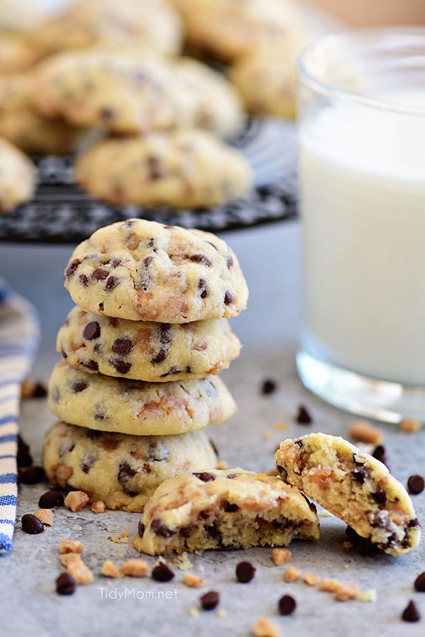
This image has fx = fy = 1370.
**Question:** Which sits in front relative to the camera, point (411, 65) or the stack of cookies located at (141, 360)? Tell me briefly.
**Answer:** The stack of cookies located at (141, 360) is the nearer one.

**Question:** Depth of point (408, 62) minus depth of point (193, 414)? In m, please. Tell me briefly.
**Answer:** Around 0.102 m deeper.

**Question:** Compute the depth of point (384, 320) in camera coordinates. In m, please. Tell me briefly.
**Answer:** Estimated at 0.467 m.

